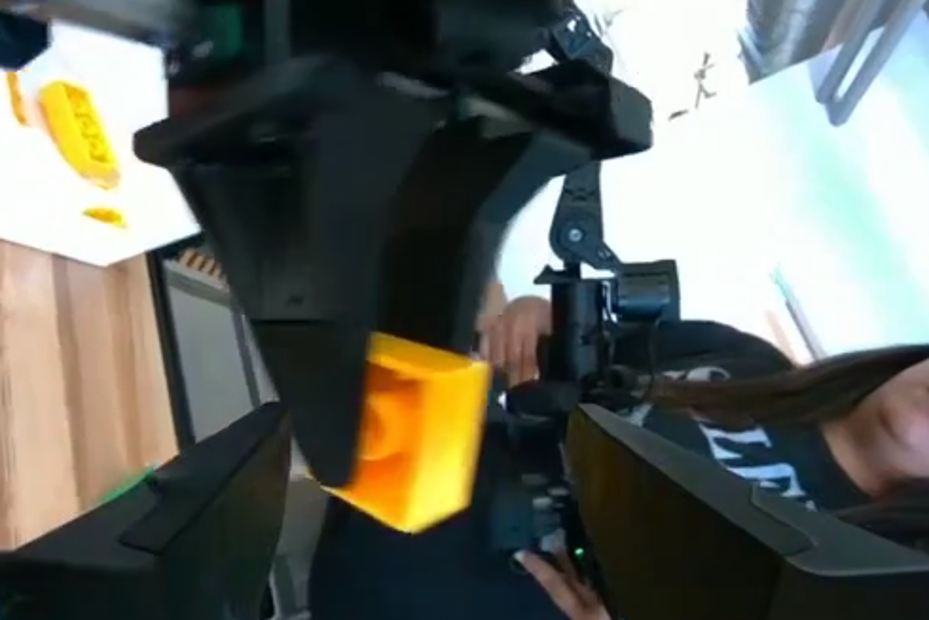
I need to line up with the orange block at (425,382). How far sideways? In cm, please.
Answer: 0.3 cm left
How far in front of the tool tip does the orange block at (425,382) sit along the tool axis, ignoring sideways offset? In cm, please.
Answer: around 0.5 cm
